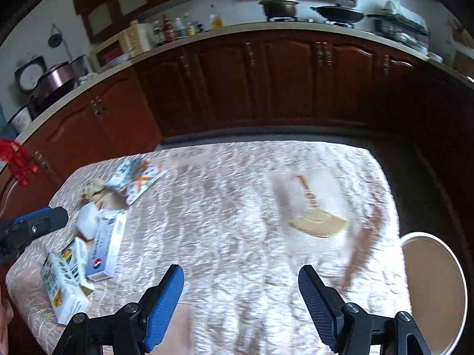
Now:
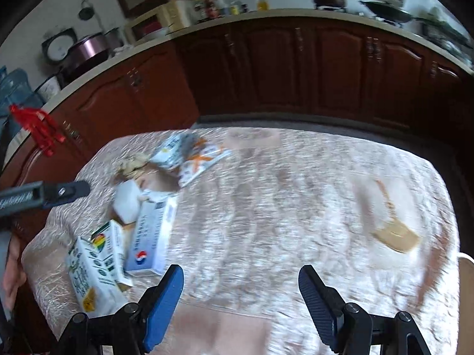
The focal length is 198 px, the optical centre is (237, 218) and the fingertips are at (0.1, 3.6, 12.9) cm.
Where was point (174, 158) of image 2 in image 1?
[125, 181]
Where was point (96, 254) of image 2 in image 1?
[64, 264]
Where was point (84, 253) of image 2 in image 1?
[54, 263]
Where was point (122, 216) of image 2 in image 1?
[85, 233]
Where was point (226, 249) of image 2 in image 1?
[161, 251]
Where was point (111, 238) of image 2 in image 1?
[76, 251]
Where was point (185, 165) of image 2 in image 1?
[131, 186]
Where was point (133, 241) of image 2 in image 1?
[92, 252]
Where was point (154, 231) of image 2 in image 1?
[106, 241]
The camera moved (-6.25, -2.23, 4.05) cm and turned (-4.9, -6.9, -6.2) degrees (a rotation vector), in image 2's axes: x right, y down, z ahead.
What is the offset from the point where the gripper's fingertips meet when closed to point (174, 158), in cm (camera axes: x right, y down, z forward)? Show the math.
Same point in image 1: (125, 181)
Lens distortion: too large to triangulate
Estimated depth ≈ 32.4 cm
Right of the camera ≈ -11.2 cm
Down from the camera ≈ -10.6 cm
From the fingertips = (right, down, depth) - fingertips = (-11.2, -10.6, 32.4) - (0.1, 3.6, 12.9) = (-11.3, -14.2, 19.5) cm
Is that point where the fingertips would close? no
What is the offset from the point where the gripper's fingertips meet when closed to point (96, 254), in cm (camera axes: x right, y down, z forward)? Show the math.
Same point in image 1: (64, 264)
Lens distortion: too large to triangulate
Estimated depth ≈ 19.9 cm
Right of the camera ≈ -17.7 cm
Down from the camera ≈ 4.6 cm
From the fingertips = (right, down, depth) - fingertips = (-17.7, 4.6, 19.9) - (0.1, 3.6, 12.9) = (-17.8, 1.0, 7.0) cm
Is that point where the fingertips would close? no
